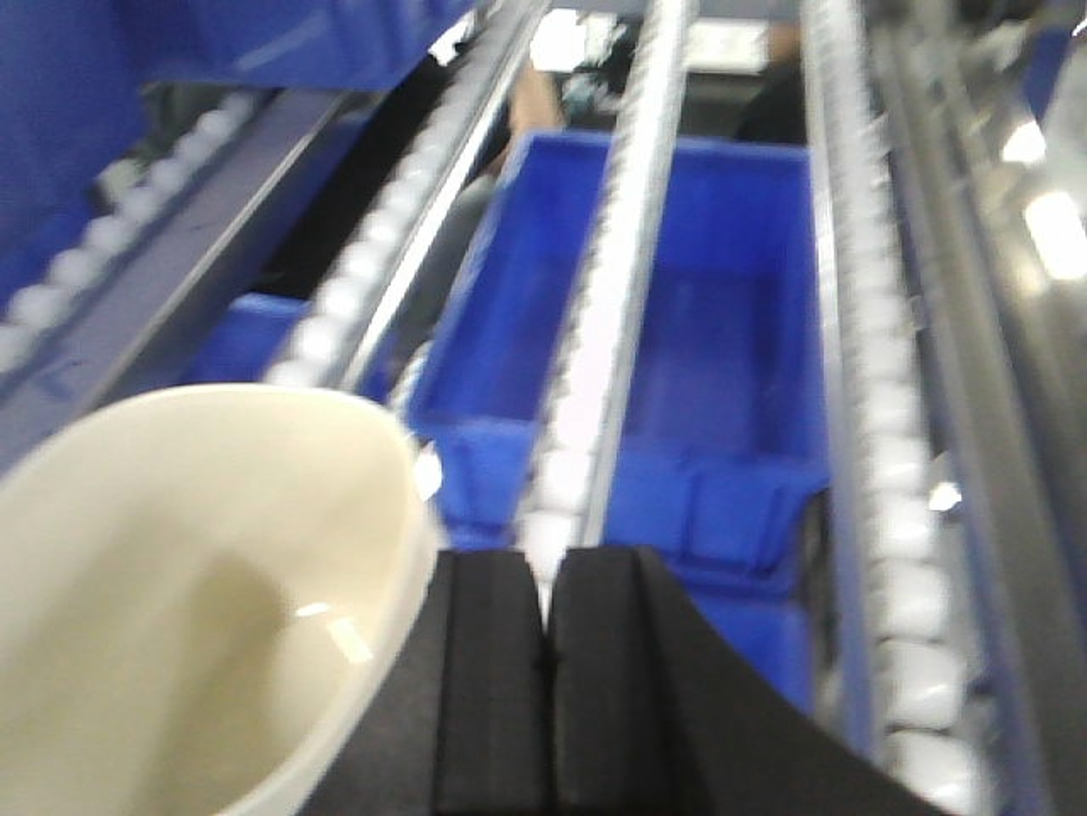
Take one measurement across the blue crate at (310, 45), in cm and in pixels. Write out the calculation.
Actual size ~ 22.9 cm
Opposite edges: (131, 45), (428, 45)
Size in pixels = 428 - 131 = 297 px
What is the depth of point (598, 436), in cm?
40.4
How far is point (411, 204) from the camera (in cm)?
55.8
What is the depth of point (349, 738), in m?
0.080
